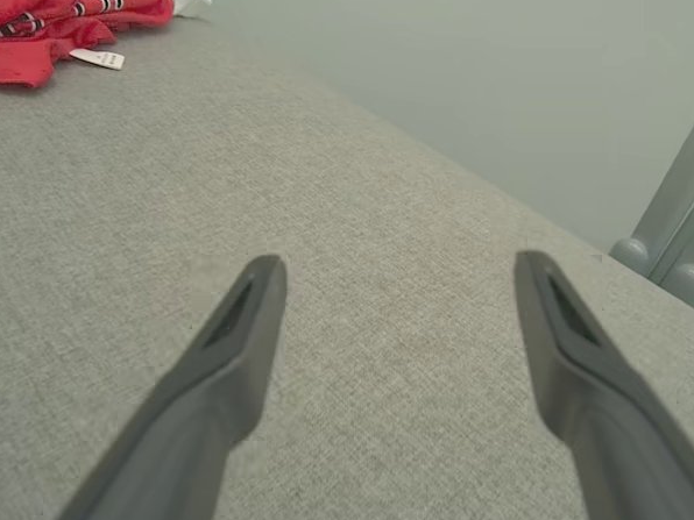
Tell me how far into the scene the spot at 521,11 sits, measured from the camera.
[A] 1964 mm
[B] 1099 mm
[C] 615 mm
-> C
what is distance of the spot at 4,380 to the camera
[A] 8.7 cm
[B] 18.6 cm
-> B
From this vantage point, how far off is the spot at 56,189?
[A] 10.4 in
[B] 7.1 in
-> A
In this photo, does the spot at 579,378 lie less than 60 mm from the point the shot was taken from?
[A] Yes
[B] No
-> B
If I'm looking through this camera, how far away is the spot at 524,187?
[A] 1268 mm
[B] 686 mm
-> B
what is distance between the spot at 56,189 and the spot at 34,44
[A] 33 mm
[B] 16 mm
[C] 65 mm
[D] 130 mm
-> D
